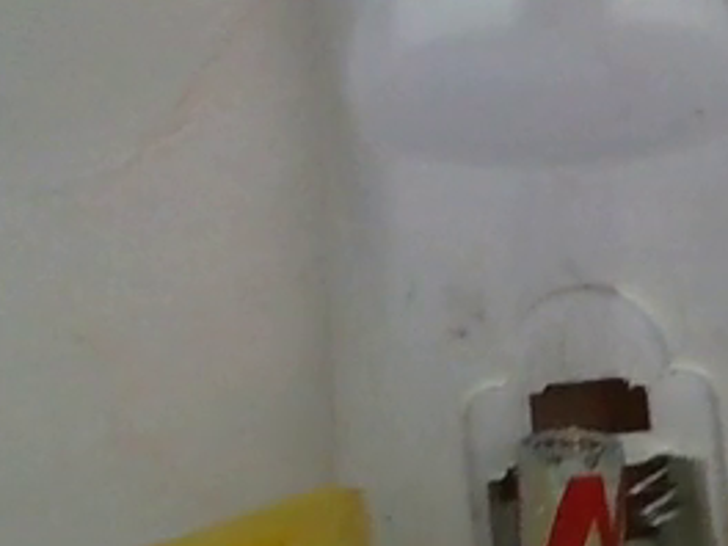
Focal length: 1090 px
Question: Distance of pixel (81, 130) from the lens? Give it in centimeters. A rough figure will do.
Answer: Roughly 13 centimeters from the viewpoint.

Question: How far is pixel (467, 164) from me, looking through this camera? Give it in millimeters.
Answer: 116 millimeters, roughly.

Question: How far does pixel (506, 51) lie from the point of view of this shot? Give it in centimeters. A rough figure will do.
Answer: It's roughly 12 centimeters from the lens.

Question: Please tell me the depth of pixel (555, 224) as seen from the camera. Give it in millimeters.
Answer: The camera is 115 millimeters from pixel (555, 224).

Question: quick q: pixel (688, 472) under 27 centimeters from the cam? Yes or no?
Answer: Yes

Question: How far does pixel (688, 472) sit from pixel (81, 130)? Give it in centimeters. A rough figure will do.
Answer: Around 8 centimeters, point to point.

